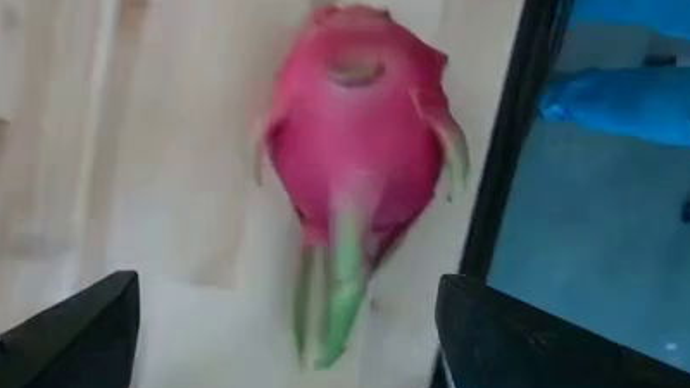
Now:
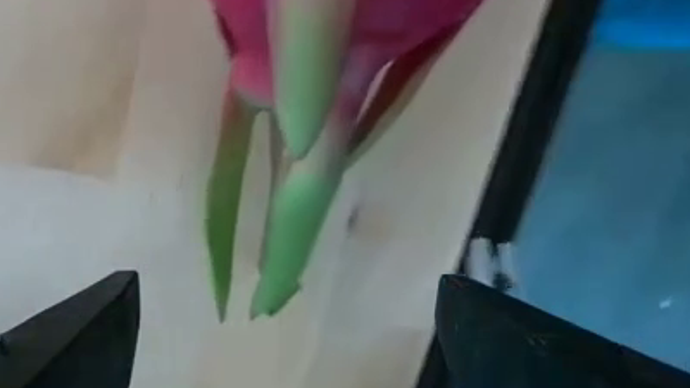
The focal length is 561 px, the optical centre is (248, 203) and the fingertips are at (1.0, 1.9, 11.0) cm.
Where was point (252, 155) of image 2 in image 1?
[314, 271]
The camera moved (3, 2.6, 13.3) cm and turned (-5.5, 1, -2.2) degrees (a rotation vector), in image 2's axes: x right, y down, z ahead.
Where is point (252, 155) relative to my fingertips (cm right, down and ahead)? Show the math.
In image 1: (314, 271)
Lens distortion: small
Corrected for the turn = (314, 271) rotated by (5.5, -1, 2.2) degrees = (302, 219)
Parallax in y = 219 − 155 = 64 px
Pixels from centre = 219 − 203 = 16 px
Depth = (focal length × move down − pixels from centre × move ahead) / parallax = (561 × 2.6 − 16 × 13.3) / 64 = (1458.6 − 212.8) / 64 = 1245.8 / 64 = 19.5 cm
Right of the camera = (x − centre x) × depth / focal length = (252 − 248) × 19.5 / 561 = 0.1 cm
Down from the camera = (y − centre y) × depth / focal length = (155 − 203) × 19.5 / 561 = -1.7 cm
From the fingertips = (right, down, depth) − fingertips = (0.1, -1.7, 19.5) − (1.0, 1.9, 11.0) = (-0.9, -3.6, 8.5) cm
If I closed now, would that point be between the fingertips? no
